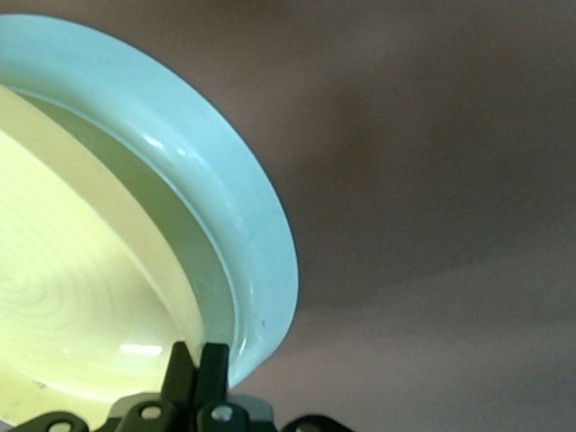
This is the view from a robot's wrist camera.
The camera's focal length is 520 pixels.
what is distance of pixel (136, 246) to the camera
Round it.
13 cm

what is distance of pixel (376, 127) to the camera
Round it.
15 cm

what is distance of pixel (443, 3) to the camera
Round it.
13 cm

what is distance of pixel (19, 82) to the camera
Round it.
15 cm

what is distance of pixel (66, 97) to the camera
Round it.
15 cm

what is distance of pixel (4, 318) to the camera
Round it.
19 cm

